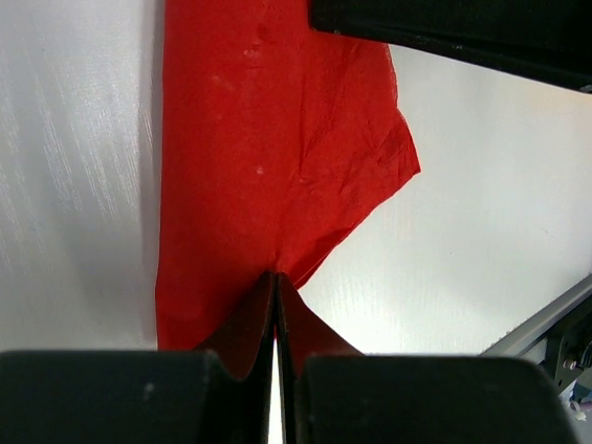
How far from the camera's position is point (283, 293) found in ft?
0.402

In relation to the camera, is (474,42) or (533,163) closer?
(474,42)

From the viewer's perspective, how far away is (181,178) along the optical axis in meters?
0.123

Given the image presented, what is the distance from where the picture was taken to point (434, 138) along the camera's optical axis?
192 millimetres

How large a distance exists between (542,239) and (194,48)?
0.263 m

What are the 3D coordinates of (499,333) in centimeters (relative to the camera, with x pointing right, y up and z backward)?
(13.8, -7.6, -28.0)

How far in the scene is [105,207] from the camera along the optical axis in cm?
11.5

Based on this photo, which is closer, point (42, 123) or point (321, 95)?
point (42, 123)

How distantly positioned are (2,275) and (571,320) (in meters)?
0.382

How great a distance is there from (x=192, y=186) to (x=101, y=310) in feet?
0.152

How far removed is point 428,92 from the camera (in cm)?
18.2

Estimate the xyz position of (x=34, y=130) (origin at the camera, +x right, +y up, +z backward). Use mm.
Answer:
(-66, 23, -101)

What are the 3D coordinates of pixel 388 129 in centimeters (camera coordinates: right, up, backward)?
(3.7, 3.7, -16.9)

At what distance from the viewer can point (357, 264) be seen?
0.182 m

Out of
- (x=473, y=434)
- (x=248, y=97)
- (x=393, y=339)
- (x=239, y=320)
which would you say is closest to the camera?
(x=473, y=434)

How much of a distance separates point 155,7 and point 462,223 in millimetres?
178

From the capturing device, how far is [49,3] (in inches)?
3.83

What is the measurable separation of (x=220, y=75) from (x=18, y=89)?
5.3 centimetres

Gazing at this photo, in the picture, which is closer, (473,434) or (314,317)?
(473,434)

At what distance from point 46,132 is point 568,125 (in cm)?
28.7

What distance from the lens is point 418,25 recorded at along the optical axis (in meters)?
0.112

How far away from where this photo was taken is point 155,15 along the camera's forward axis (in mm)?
111

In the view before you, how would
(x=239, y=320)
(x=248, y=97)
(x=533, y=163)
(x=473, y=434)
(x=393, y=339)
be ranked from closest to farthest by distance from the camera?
(x=473, y=434) → (x=239, y=320) → (x=248, y=97) → (x=393, y=339) → (x=533, y=163)
